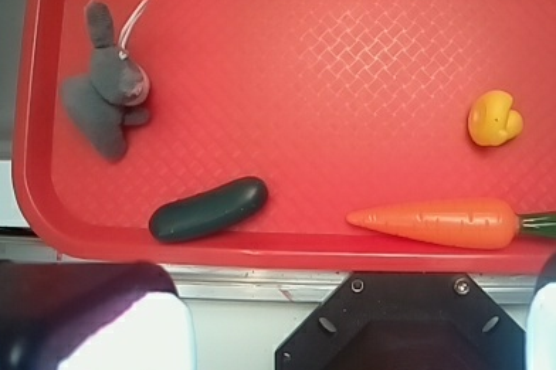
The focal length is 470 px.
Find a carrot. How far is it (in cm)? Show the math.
Location: (454, 223)
Edge pixels: (459, 199), (459, 247)
Size in the image = 247 - 199 = 48 px
True size ≈ 2.8 cm
Distance from the camera = focal length · true size / size in the image = 470 · 2.8 / 48 = 27.4 cm
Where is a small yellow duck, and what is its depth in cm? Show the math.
Location: (494, 119)
Edge pixels: (480, 96), (504, 143)
Size in the image = √((504 - 480)² + (143 - 96)²) = 53 px
True size ≈ 3.2 cm
Distance from the camera = focal length · true size / size in the image = 470 · 3.2 / 53 = 28.4 cm
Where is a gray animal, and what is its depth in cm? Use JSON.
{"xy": [108, 90], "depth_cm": 27.1}
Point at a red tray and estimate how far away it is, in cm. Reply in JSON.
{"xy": [335, 244], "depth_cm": 28.2}
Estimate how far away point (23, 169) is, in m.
0.285
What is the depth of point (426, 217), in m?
0.274
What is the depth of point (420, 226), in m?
0.275
